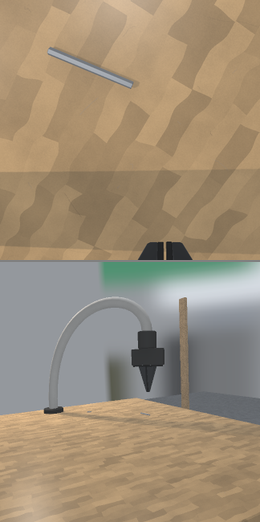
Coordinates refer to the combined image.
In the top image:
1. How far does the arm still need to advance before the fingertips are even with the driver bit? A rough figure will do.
10cm
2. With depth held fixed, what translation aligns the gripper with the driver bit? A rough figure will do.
left 5cm, up 7cm
